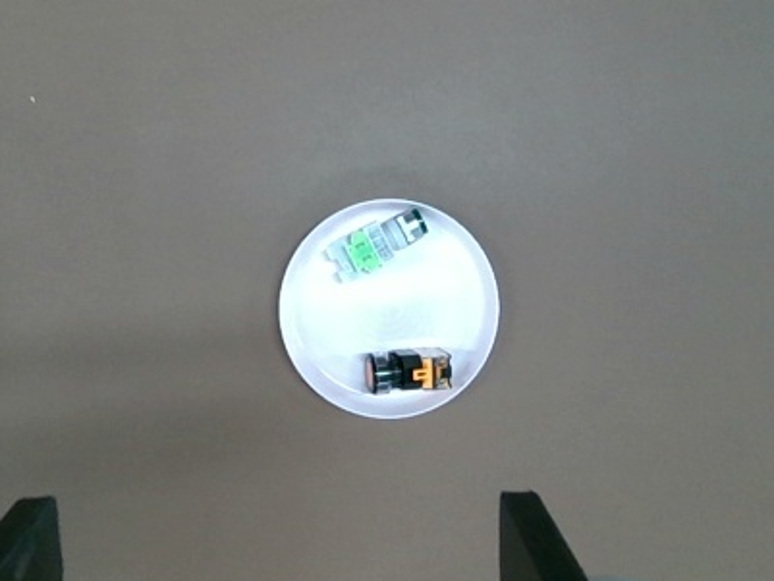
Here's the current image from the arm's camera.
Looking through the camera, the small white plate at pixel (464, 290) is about 0.641 meters away.
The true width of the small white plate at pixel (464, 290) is 0.185 meters.
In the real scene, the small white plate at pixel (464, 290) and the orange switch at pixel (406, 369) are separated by 0.087 meters, point to point.
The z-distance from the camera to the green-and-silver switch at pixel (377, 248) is 0.612 meters.
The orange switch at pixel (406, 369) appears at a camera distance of 0.610 meters.
